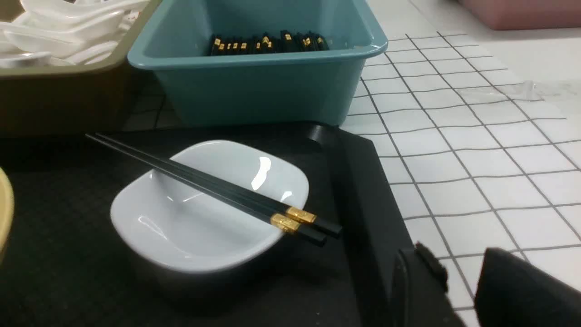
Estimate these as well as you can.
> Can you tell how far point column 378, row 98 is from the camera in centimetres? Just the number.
47
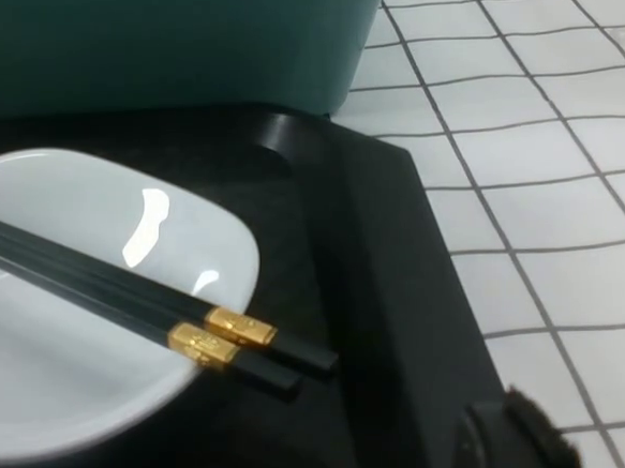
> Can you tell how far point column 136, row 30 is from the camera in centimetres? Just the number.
37
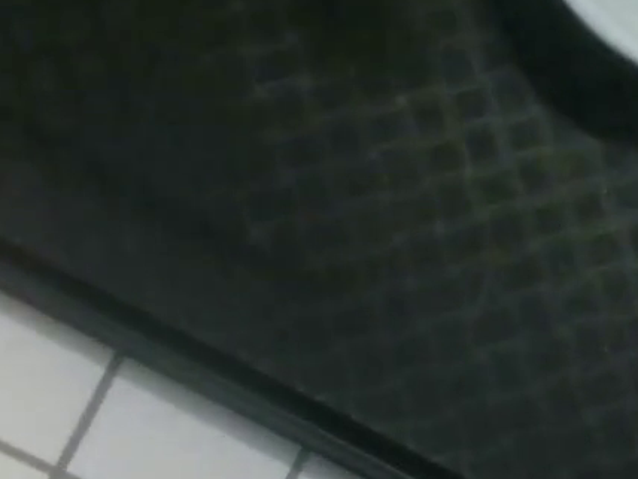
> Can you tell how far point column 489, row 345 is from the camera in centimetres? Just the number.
32
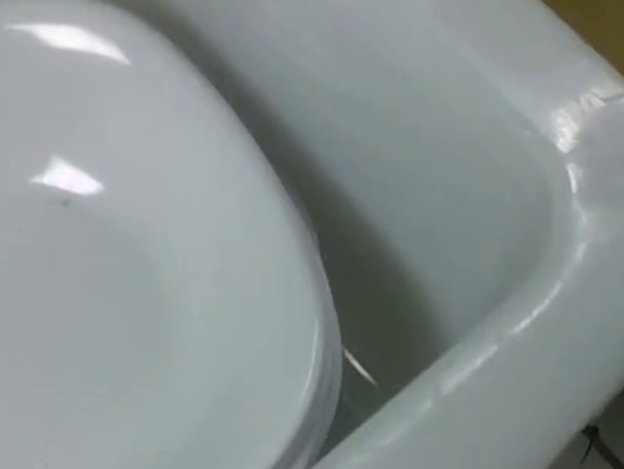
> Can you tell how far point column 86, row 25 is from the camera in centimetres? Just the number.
29
